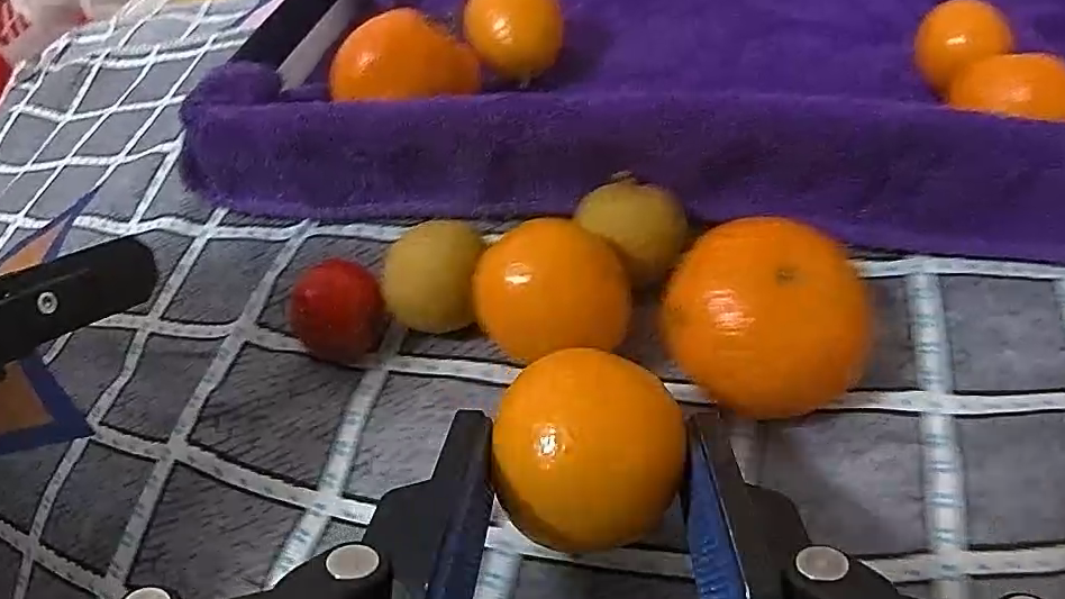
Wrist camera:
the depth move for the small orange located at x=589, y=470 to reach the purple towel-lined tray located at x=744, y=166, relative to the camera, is farther
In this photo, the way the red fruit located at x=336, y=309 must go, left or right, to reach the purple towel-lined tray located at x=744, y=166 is right.
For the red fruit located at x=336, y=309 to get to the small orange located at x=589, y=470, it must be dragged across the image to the right.
